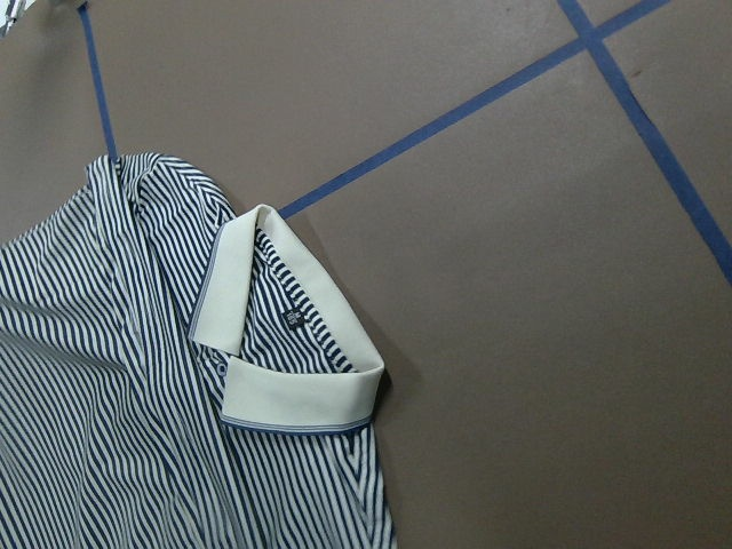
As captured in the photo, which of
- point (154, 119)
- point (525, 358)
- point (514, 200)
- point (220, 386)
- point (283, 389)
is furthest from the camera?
point (154, 119)

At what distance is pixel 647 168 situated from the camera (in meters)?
0.311

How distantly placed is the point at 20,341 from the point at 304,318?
1.016ft

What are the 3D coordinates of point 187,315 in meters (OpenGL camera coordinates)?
(-0.143, -0.034, -0.419)

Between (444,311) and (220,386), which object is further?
(220,386)

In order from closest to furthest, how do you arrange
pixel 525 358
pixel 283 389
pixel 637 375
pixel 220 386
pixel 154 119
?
pixel 637 375, pixel 525 358, pixel 283 389, pixel 220 386, pixel 154 119

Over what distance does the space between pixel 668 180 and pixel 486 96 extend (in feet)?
0.416

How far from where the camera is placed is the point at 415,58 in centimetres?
38.9

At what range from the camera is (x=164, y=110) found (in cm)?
48.7

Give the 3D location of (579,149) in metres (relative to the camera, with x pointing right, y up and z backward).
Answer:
(0.132, 0.077, -0.329)

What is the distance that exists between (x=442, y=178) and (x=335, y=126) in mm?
100

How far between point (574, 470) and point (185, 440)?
10.75 inches

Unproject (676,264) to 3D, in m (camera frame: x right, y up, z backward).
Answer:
(0.173, 0.004, -0.295)

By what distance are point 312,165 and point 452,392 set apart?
200 millimetres

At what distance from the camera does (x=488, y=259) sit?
1.112 ft

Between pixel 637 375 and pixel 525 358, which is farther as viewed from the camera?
pixel 525 358

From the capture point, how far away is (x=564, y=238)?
32.2 centimetres

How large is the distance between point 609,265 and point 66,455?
1.476ft

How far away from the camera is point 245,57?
45.8cm

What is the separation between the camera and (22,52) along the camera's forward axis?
602 mm

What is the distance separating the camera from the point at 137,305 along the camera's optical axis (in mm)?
443

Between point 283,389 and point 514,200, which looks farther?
point 283,389

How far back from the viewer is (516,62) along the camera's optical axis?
1.170 feet
